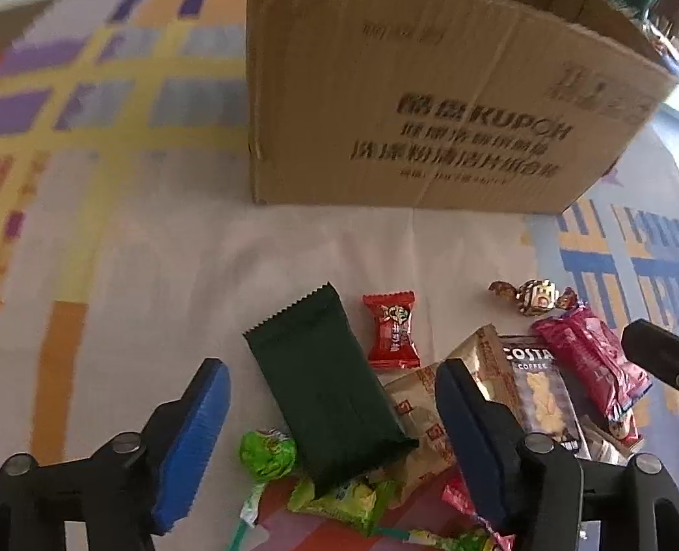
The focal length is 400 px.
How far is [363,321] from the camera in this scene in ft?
0.69

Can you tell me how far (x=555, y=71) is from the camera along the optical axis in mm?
145

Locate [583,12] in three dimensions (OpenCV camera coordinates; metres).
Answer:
(0.181, -0.190, 0.204)

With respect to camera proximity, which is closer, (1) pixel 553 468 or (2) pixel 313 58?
(1) pixel 553 468

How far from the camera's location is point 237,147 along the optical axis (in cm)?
25.2

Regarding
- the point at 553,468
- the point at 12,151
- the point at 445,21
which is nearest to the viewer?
the point at 553,468

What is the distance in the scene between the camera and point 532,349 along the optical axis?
0.21 metres

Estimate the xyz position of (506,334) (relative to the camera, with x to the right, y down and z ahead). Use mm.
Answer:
(99, 36, 221)

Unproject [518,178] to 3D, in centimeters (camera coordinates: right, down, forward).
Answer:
(11.0, -5.9, 22.3)

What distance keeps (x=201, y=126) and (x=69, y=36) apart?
24.9 centimetres

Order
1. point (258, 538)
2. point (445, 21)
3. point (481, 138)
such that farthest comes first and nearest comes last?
point (481, 138), point (258, 538), point (445, 21)

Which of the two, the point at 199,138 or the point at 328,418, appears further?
the point at 199,138

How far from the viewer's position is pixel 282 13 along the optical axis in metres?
0.12

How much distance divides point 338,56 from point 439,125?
6.5 centimetres

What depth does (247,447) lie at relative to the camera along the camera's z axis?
0.514ft

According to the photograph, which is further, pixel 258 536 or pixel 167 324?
pixel 167 324

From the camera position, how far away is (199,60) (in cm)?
29.2

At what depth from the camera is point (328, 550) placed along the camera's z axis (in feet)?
0.51

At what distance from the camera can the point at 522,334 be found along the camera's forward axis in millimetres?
223

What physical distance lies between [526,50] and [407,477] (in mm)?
192

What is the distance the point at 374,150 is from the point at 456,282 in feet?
0.30

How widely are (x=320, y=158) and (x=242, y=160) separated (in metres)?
0.07

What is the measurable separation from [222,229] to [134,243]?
0.176 ft
